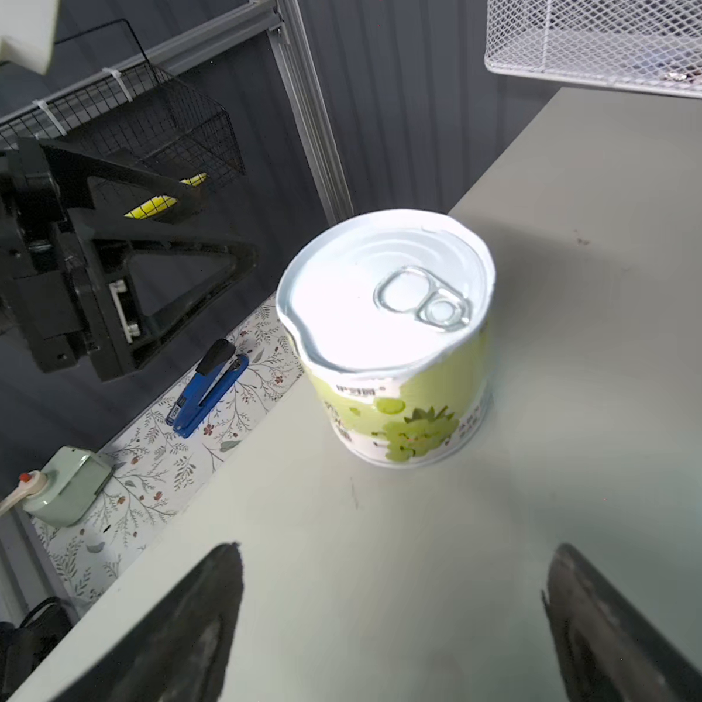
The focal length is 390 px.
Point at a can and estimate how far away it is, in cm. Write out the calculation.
Position in the image: (389, 340)
Endpoints: (310, 381), (493, 290)
Apparent size = √((493 - 310)² + (381 - 290)²) = 204 px
Real size ≈ 6.3 cm
Distance = focal length · real size / apparent size = 390 · 6.3 / 204 = 12.0 cm
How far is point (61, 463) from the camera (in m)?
0.548
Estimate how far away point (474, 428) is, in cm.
16.1
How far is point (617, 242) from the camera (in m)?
0.211
